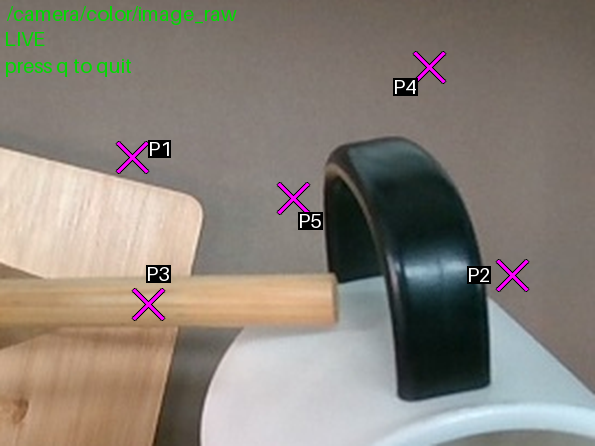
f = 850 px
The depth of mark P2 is 52 cm.
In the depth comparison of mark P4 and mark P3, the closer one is mark P3.
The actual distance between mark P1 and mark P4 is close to 19 cm.
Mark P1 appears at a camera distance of 48 cm.
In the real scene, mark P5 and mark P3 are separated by 34 cm, point to point.
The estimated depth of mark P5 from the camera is 50 cm.
